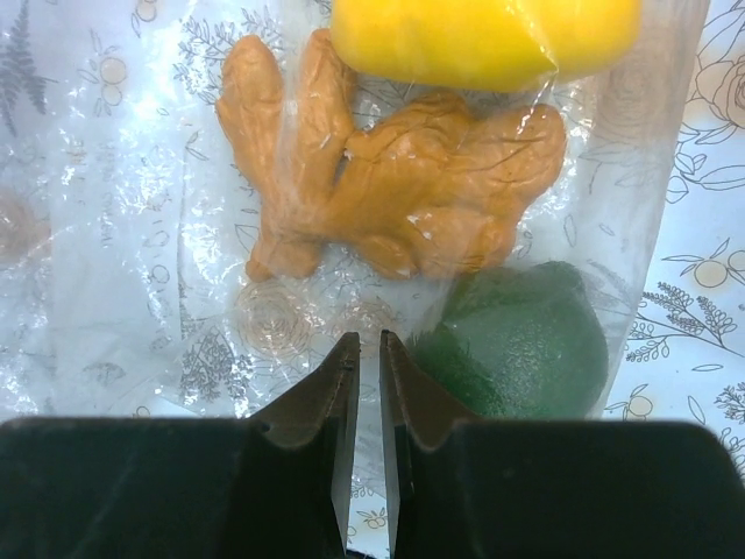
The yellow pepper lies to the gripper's right.
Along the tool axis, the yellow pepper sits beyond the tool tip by 3.8cm.
